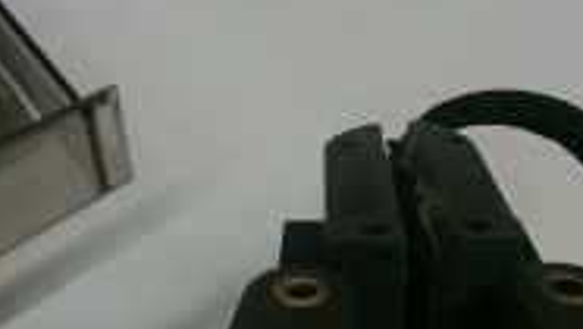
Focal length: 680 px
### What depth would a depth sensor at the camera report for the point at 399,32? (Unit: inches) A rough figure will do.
11

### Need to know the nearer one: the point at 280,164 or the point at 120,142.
point at 120,142

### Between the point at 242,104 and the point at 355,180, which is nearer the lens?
point at 355,180

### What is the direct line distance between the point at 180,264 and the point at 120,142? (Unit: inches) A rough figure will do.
3

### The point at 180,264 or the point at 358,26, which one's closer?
point at 180,264

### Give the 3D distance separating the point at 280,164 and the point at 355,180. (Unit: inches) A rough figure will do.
6

